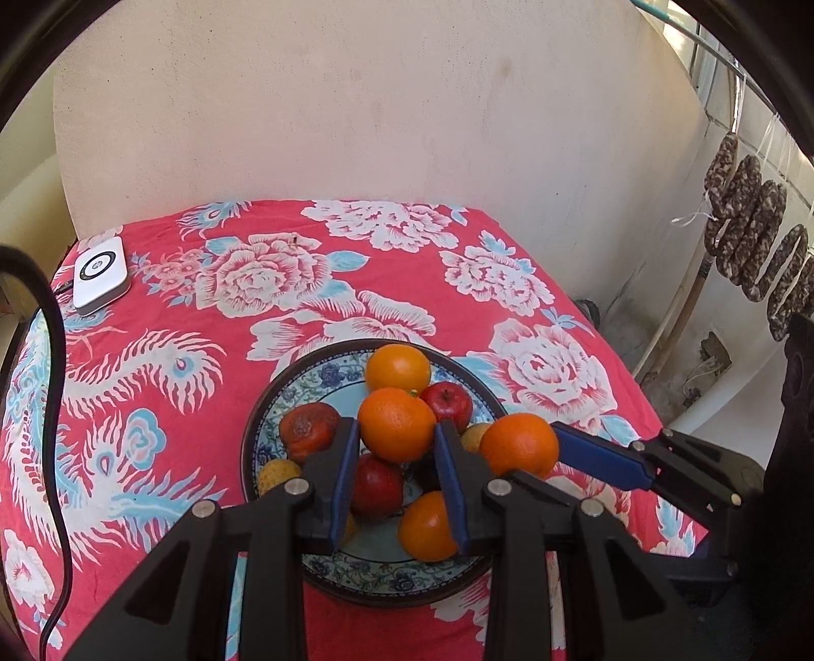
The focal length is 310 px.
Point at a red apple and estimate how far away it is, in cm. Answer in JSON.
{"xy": [447, 398], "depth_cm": 15.5}
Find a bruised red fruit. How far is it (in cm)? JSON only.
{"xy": [309, 425], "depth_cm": 13.0}
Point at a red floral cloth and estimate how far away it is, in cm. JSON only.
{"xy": [238, 288], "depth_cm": 21.5}
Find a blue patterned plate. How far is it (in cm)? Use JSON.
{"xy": [371, 570], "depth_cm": 11.6}
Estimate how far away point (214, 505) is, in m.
0.06
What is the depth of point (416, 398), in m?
0.13
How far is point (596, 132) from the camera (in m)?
0.35
